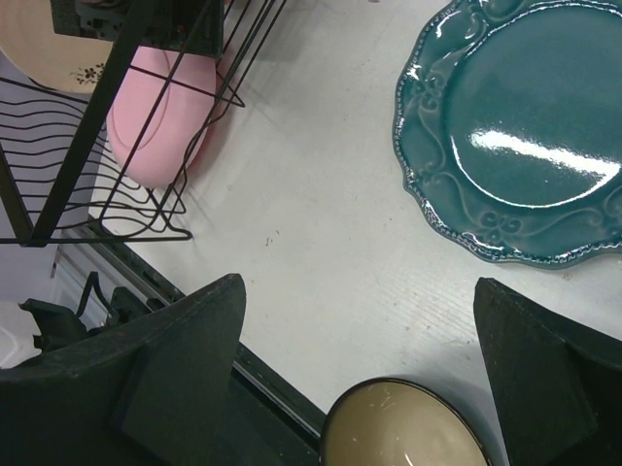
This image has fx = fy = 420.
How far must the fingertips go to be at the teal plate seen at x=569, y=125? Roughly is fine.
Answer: 19 cm.
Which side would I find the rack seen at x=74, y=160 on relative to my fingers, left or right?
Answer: Left.
